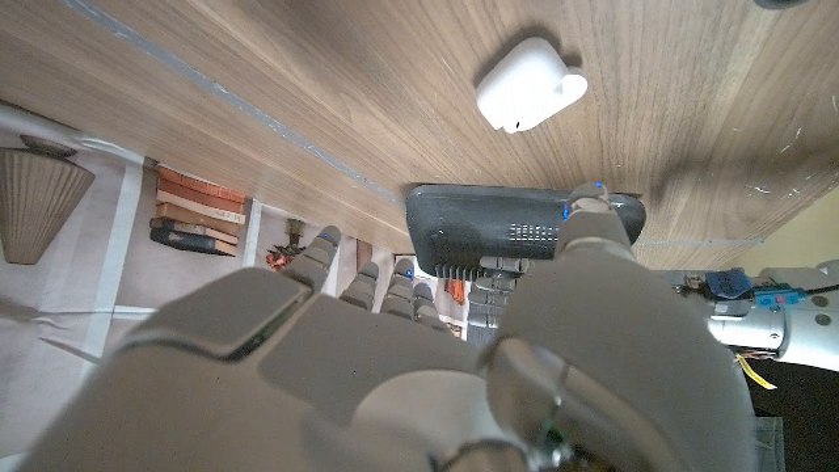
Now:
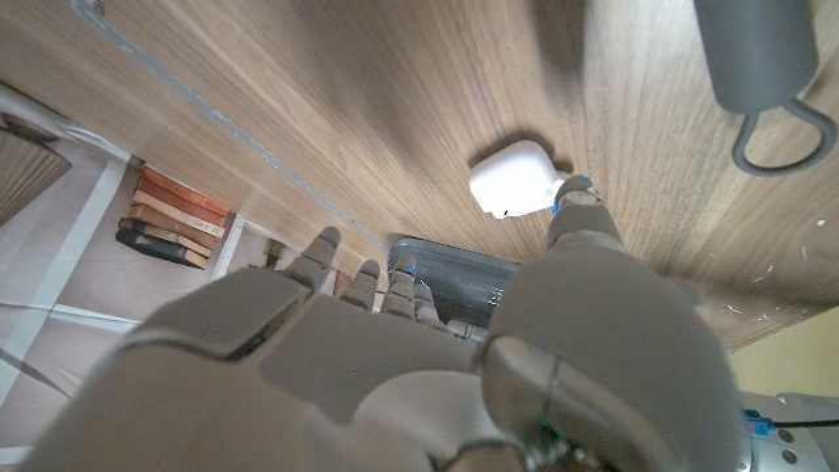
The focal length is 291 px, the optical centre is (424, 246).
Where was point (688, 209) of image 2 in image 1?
[707, 80]
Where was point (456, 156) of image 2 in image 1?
[460, 76]
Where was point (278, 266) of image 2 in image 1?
[300, 245]
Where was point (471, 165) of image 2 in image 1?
[476, 83]
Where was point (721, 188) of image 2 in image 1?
[741, 44]
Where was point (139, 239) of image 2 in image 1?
[171, 236]
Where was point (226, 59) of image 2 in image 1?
[218, 21]
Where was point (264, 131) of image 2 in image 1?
[266, 97]
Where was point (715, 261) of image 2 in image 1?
[738, 137]
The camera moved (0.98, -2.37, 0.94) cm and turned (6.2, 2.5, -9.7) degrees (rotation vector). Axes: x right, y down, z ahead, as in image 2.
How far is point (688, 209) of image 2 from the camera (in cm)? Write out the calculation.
Same point in image 1: (707, 80)
Lens distortion: small, but non-square pixels can throw off triangulation
Depth ≈ 19.6 cm
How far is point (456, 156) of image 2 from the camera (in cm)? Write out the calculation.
Same point in image 1: (460, 76)
Lens distortion: small, but non-square pixels can throw off triangulation
Depth ≈ 21.3 cm
